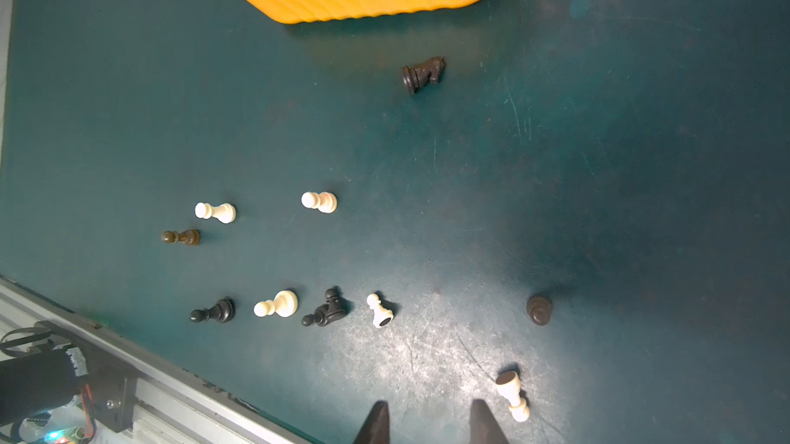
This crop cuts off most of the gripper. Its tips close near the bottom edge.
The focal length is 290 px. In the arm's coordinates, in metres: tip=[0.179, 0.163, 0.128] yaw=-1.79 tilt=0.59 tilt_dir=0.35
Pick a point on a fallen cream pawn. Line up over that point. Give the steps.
Fallen cream pawn: at (512, 396)
Where the gripper would land: (478, 334)
Error right in the image: about 0.024 m
Error up in the image: about -0.033 m
Image right, in the arm's axes = (cos(yaw), sin(yaw)) = (cos(-1.79), sin(-1.79)) = (-0.217, -0.976)
Image up, in the arm's axes = (-sin(yaw), cos(yaw)) = (0.976, -0.217)
Move = error right * image right + error up * image up = 0.024 * (-0.217, -0.976) + (-0.033) * (0.976, -0.217) = (-0.037, -0.016) m
Goal = tip + move = (0.179, 0.163) + (-0.037, -0.016) = (0.142, 0.147) m
Distance to move = sqrt((-0.037)^2 + (-0.016)^2) = 0.040 m
Lined up before the move (within 0.02 m)? 0.040 >= 0.02, so no
